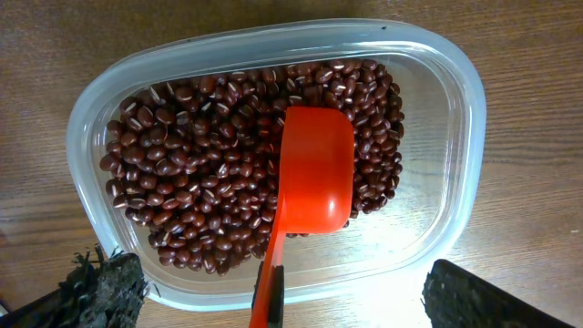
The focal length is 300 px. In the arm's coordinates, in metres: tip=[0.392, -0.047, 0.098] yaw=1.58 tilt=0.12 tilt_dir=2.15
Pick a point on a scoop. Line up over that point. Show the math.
Scoop: at (316, 160)
Going straight down, the gripper lands at: (279, 201)
Error right in the image ≈ 0.014 m
Error up in the image ≈ 0.025 m
Image right, in the arm's axes = (cos(yaw), sin(yaw)) = (cos(1.58), sin(1.58)) = (-0.009, 1.000)
Image up, in the arm's axes = (-sin(yaw), cos(yaw)) = (-1.000, -0.009)
Move = error right × image right + error up × image up = 0.014 × (-0.009, 1.000) + 0.025 × (-1.000, -0.009) = (-0.025, 0.014) m
New position = tip + move = (0.392, -0.047) + (-0.025, 0.014) = (0.367, -0.033) m
Distance to move = √((-0.025)² + 0.014²) = 0.029 m
Lined up to begin with (within 0.02 m)? 0.029 ≥ 0.02, so no
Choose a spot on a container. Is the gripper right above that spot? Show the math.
Container: at (387, 249)
Going straight down, the gripper lands at: (279, 201)
Error right in the image ≈ 0.087 m
Error up in the image ≈ -0.079 m
Image right, in the arm's axes = (cos(yaw), sin(yaw)) = (cos(1.58), sin(1.58)) = (-0.009, 1.000)
Image up, in the arm's axes = (-sin(yaw), cos(yaw)) = (-1.000, -0.009)
Move = error right × image right + error up × image up = 0.087 × (-0.009, 1.000) + (-0.079) × (-1.000, -0.009) = (0.078, 0.088) m
New position = tip + move = (0.392, -0.047) + (0.078, 0.088) = (0.470, 0.041) m
Distance to move = √(0.078² + 0.088²) = 0.118 m
Lined up (within 0.02 m)? 0.118 ≥ 0.02, so no
